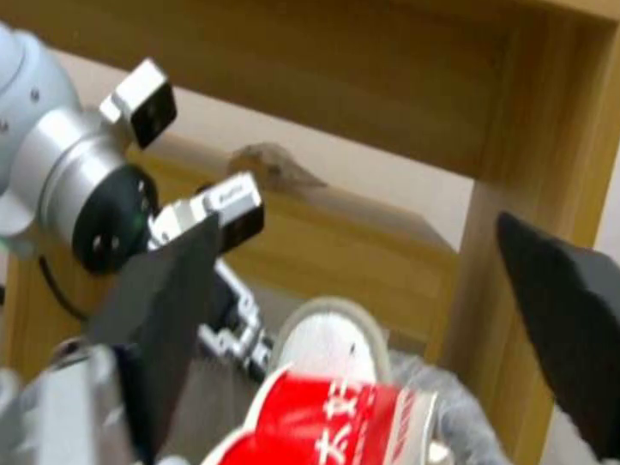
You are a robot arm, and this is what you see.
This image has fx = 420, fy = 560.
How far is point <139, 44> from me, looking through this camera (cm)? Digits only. 72
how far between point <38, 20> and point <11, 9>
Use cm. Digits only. 5
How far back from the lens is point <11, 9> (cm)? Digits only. 73
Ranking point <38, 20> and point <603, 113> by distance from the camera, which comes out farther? point <38, 20>
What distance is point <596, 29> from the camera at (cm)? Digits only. 39
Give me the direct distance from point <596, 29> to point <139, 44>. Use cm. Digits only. 66
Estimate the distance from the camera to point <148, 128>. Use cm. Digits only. 29
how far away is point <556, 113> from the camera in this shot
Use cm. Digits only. 44
